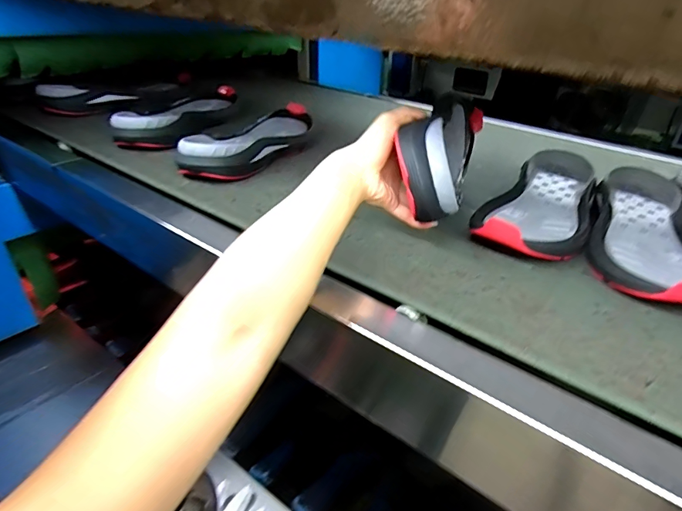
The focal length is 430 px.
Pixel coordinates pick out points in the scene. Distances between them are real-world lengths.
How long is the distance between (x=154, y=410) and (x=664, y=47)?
9.91 inches

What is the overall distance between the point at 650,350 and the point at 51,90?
39.66 inches

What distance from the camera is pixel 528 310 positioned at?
37.2cm

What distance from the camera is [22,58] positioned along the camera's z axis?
73.1cm

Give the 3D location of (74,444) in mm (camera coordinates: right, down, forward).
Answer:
(-121, 87, 212)

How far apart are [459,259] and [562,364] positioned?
159mm

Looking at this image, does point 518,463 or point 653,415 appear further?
point 518,463

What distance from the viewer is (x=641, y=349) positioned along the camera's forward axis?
0.330 meters

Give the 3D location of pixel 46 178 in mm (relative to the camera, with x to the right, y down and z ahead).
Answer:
(-526, -139, 838)

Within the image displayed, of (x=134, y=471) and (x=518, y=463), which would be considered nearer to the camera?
(x=134, y=471)

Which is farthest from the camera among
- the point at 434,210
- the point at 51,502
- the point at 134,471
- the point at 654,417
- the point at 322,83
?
the point at 322,83

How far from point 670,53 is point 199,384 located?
0.251m

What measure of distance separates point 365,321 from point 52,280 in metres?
0.969

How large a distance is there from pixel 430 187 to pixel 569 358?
189 mm

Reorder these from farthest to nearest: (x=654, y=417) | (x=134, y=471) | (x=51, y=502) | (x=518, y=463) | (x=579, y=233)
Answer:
1. (x=518, y=463)
2. (x=579, y=233)
3. (x=654, y=417)
4. (x=134, y=471)
5. (x=51, y=502)

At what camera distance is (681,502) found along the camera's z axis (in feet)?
0.728

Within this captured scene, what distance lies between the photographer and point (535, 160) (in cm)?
60.9

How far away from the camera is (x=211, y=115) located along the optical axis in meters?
0.804

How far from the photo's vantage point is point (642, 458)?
0.240m

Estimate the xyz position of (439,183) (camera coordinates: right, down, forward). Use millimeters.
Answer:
(93, -67, 393)

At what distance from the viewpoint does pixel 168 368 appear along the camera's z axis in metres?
0.247

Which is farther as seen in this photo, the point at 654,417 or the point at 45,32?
the point at 45,32

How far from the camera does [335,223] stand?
36.8 centimetres
